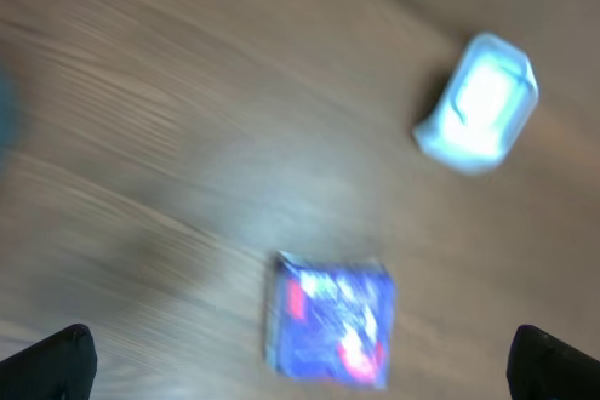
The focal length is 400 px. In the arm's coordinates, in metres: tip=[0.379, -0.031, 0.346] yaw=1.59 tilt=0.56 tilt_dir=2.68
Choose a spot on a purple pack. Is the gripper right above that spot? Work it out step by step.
Purple pack: at (332, 298)
Going straight down, the gripper lands at: (204, 247)
Gap right in the picture: about 0.131 m
Gap up in the picture: about -0.051 m
Picture right, in the arm's axes = (cos(yaw), sin(yaw)) = (cos(1.59), sin(1.59)) = (-0.019, 1.000)
Picture up, in the arm's axes = (-sin(yaw), cos(yaw)) = (-1.000, -0.019)
Move = gap right * picture right + gap up * picture up = 0.131 * (-0.019, 1.000) + (-0.051) * (-1.000, -0.019) = (0.049, 0.132) m
Target = tip + move = (0.379, -0.031) + (0.049, 0.132) = (0.428, 0.101) m
Length of the move = sqrt(0.049^2 + 0.132^2) = 0.141 m
Lined up (within 0.02 m)? 0.141 >= 0.02, so no
